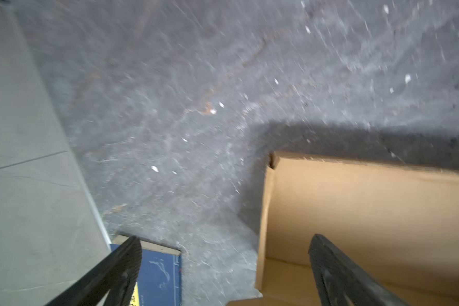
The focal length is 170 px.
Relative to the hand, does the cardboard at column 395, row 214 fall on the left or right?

right

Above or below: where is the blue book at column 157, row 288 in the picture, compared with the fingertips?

below

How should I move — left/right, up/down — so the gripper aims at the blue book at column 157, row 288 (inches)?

left: 4.9 inches, down: 11.0 inches

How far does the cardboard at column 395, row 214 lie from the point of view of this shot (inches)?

approximately 8.5 inches

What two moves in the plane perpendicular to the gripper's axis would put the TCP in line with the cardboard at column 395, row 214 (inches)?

right: 8.4 inches, down: 3.1 inches

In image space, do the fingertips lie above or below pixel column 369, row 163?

below

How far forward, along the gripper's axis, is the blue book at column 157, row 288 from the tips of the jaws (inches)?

approximately 4.7 inches

